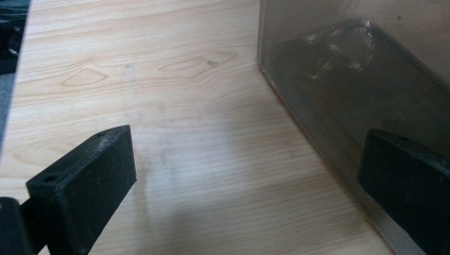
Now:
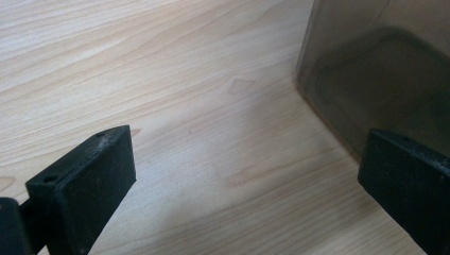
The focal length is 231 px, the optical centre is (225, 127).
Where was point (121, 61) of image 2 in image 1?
out of view
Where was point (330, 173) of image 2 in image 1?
out of view
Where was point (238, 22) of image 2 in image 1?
out of view
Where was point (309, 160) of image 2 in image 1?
out of view
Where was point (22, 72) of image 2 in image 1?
out of view
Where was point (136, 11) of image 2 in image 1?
out of view
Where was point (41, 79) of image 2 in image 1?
out of view
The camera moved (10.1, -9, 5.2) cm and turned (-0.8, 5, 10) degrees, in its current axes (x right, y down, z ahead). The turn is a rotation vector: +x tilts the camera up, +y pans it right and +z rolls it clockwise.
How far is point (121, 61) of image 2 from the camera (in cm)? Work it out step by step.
Same point in image 1: out of view, so can't triangulate
Depth by eye ≈ 17.1 cm
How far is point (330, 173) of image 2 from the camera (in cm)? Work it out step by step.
Same point in image 1: out of view, so can't triangulate
Depth by eye ≈ 13.6 cm
